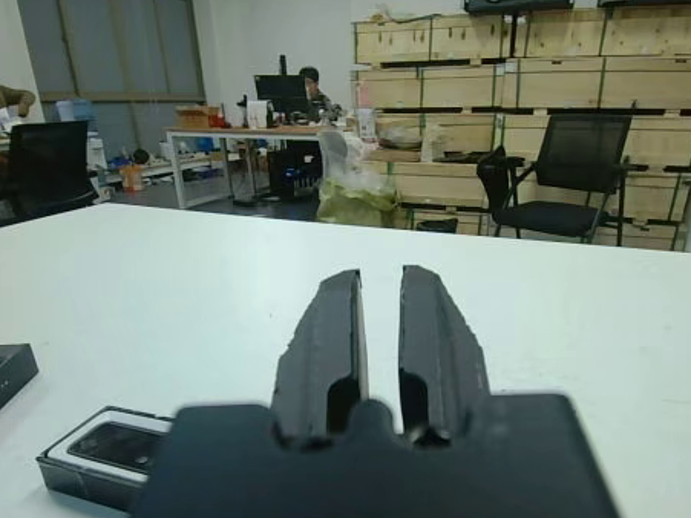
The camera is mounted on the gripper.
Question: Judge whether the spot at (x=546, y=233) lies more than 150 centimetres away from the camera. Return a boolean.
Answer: True

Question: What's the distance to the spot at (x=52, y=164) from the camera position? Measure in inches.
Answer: 83.0 inches.

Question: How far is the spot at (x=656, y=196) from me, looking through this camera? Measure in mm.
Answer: 2362 millimetres.

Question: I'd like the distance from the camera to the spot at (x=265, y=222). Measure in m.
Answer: 0.807 metres.

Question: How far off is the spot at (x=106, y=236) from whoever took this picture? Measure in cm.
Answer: 74.1 centimetres.

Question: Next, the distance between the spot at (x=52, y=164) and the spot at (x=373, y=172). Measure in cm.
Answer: 154.3 centimetres.

